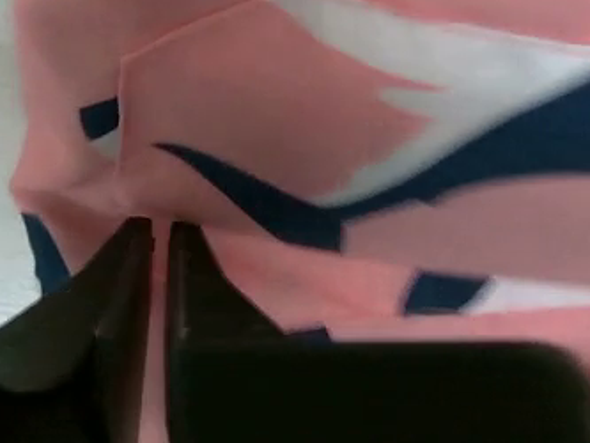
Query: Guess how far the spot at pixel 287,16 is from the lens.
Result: 12.9 cm.
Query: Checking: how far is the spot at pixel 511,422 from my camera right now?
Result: 3.5 cm.
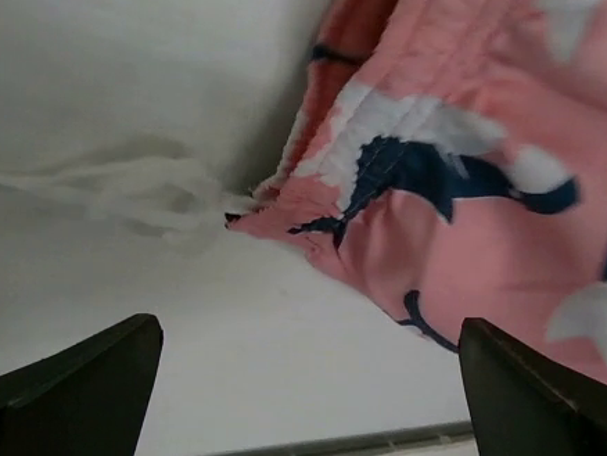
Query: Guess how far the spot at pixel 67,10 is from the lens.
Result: 14.6 cm.
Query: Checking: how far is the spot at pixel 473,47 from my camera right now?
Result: 14.7 cm.
